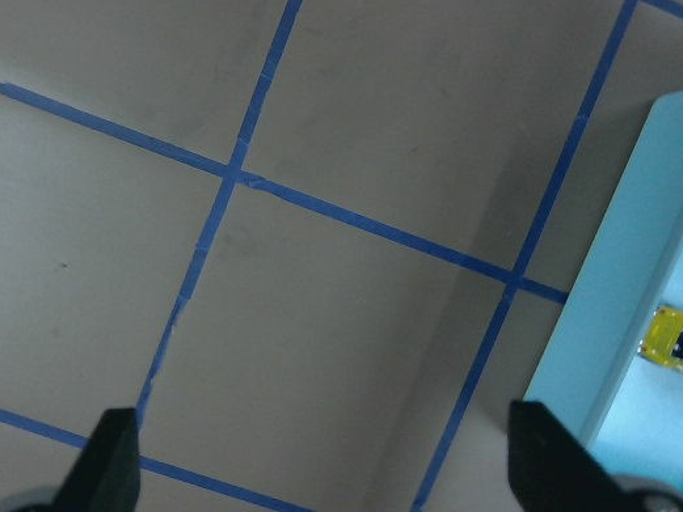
**Question:** Looking at the gripper, is the yellow beetle car off to its left or its right?
**Answer:** right

**Question:** Quick check: fingertips to the yellow beetle car, along the approach axis, how far (metres)? Roughly is fine. Just the number.
**Answer:** 0.30

